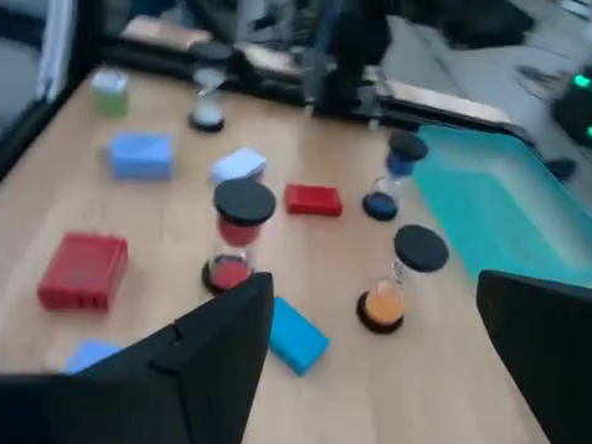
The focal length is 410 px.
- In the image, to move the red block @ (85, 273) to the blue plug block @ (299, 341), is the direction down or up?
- Down
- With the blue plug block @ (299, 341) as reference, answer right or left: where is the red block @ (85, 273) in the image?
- Left
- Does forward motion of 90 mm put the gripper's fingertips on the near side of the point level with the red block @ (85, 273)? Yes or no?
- Yes
